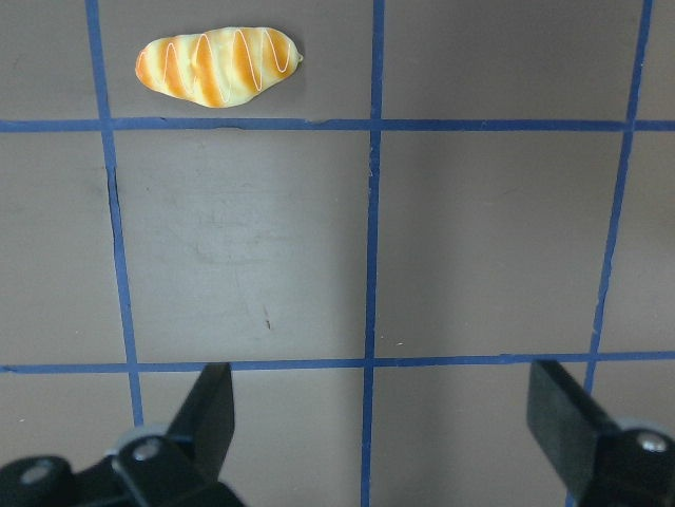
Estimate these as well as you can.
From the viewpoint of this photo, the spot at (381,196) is 46.9 cm away.
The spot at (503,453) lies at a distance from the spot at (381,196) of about 32.7 cm.
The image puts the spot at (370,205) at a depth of 47.1 cm.
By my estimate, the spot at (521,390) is 53.6 cm from the camera.
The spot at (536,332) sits 51.7 cm from the camera.
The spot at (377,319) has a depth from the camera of 50.4 cm.
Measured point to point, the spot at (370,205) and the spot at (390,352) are 15.7 cm apart.
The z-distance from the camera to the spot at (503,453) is 55.7 cm.
